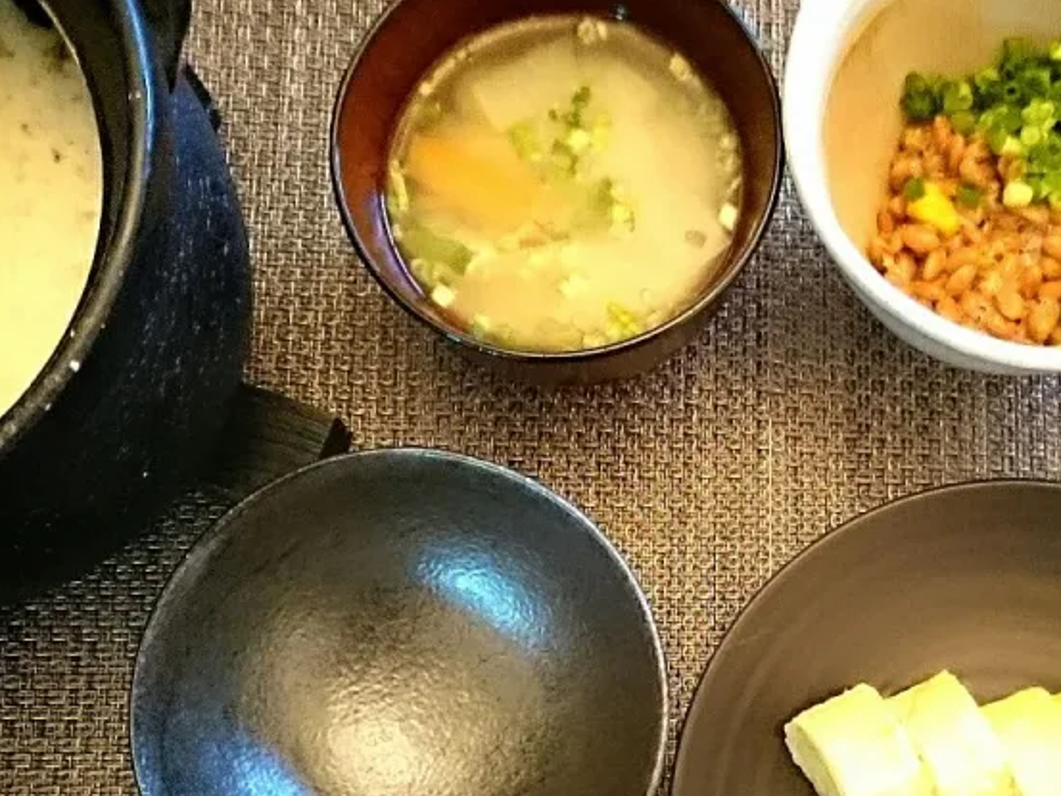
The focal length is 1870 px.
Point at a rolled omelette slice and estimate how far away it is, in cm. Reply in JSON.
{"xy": [862, 766], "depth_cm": 46.5}
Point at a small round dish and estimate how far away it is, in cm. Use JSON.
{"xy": [400, 710], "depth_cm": 48.0}
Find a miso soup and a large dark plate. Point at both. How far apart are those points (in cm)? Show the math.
Miso soup: pixel (563, 185), depth ≈ 49.5 cm
Large dark plate: pixel (998, 637), depth ≈ 49.8 cm
Offset across the image ≈ 16.7 cm
Depth offset = 49.8 - 49.5 = 0.3 cm
Straight-line distance = √(offset across the image² + depth offset²) = √(16.7² + 0.3²) = 16.7 cm
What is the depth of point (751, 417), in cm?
51.7
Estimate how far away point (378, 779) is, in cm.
47.6
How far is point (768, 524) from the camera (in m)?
0.513
